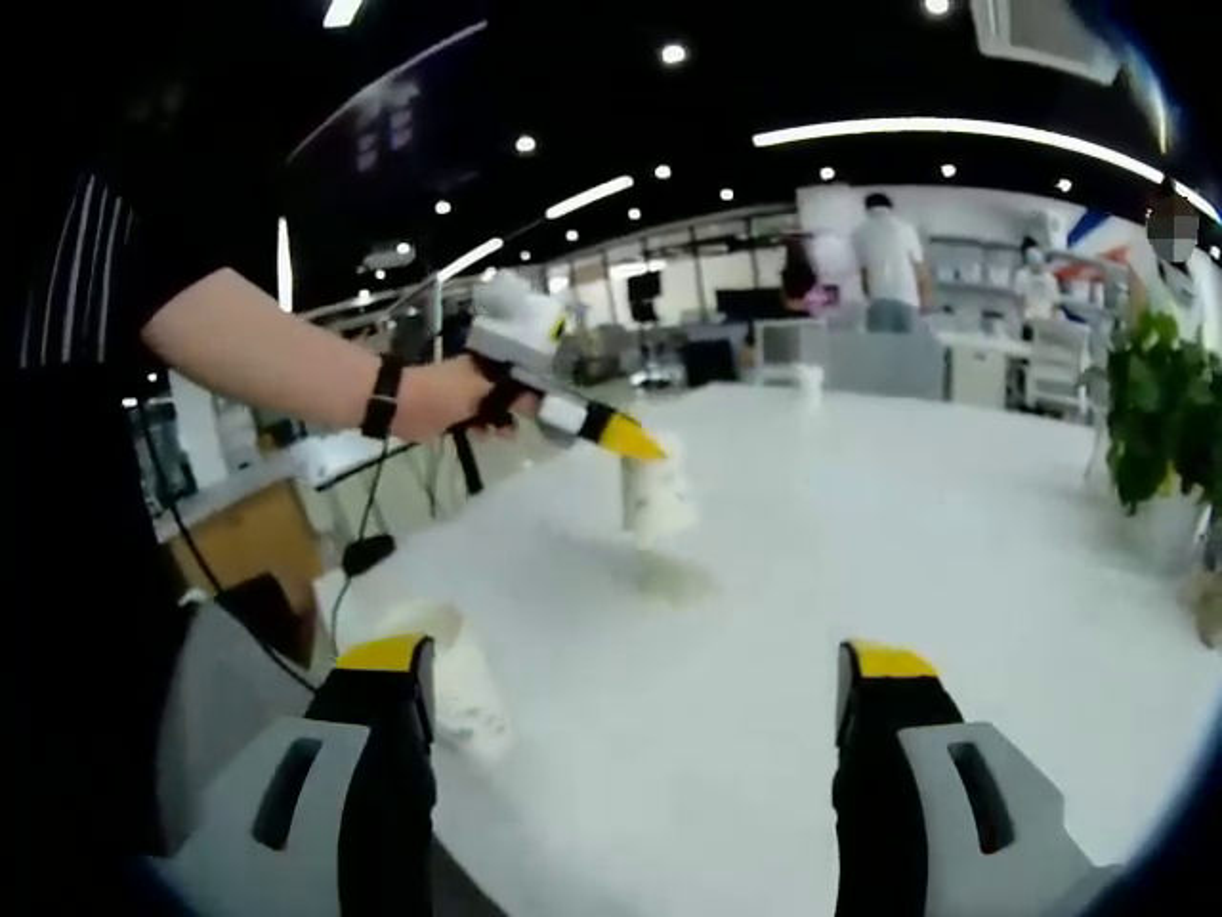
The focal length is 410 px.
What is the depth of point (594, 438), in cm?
30.7
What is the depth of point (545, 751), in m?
0.230
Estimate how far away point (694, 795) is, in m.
0.188
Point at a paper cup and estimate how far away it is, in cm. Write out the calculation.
Position in the image: (659, 507)
Edges: (623, 496), (688, 482)
Size in the image = sqrt((688 - 623)^2 + (496 - 482)^2) = 66 px
Real size: about 5.6 cm
Depth = focal length * real size / size in the image = 410 * 5.6 / 66 = 34.8 cm
